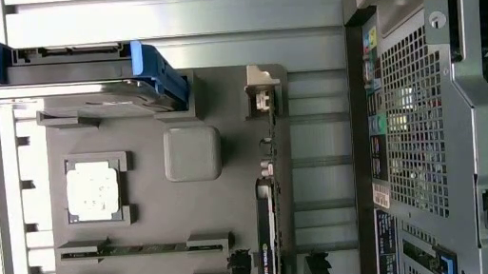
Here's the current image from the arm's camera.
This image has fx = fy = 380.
1. What's the 3D distance the pillar @ (x=193, y=154) to the gpu @ (x=268, y=227) (millimetres)? No need to be exact.
92 mm
2. Find which of the pillar and the gpu lies farther from the camera.
the gpu
3. Tell me how wide the pillar is. [millimetres] No need to be exact.
30 mm
